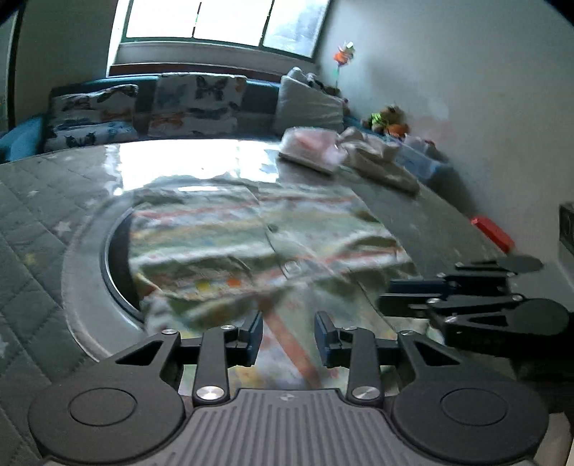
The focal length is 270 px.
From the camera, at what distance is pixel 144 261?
224 millimetres

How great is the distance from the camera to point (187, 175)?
378mm

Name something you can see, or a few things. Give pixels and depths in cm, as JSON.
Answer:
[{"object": "patterned shirt", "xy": [251, 237], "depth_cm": 29.7}]

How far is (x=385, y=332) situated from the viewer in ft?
0.734

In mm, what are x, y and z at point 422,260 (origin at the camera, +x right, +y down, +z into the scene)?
(193, 12, 351)

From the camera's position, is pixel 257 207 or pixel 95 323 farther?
pixel 257 207

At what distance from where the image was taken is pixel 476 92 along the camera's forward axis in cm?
119.4

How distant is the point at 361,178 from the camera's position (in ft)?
1.797

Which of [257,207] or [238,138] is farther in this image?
[238,138]

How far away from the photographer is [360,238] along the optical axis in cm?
33.3

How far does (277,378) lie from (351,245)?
20.5 cm

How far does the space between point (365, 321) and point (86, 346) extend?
0.765ft

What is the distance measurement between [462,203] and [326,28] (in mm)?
2397

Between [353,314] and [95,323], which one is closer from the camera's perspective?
[95,323]

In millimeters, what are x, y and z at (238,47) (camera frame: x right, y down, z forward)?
(-475, -1956, 1969)

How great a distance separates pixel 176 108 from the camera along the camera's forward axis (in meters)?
1.418

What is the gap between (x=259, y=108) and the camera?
1776mm

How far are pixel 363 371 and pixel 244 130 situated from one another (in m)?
1.963
